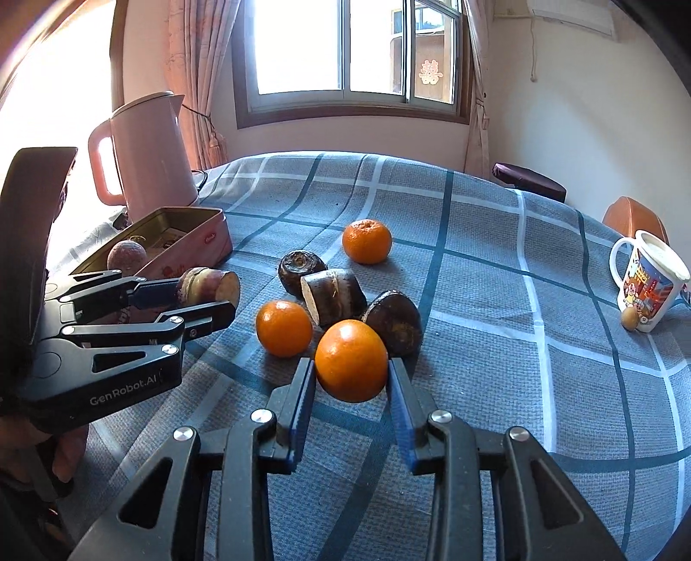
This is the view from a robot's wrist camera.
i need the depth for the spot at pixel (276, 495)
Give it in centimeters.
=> 10.3 centimeters.
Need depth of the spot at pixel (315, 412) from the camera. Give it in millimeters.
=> 141 millimeters.
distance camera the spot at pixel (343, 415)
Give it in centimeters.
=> 14.0 centimeters.
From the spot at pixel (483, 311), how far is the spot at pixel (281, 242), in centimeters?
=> 21.9 centimeters.
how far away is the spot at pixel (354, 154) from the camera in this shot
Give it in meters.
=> 0.381 meters.
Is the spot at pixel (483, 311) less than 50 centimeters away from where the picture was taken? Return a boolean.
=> True
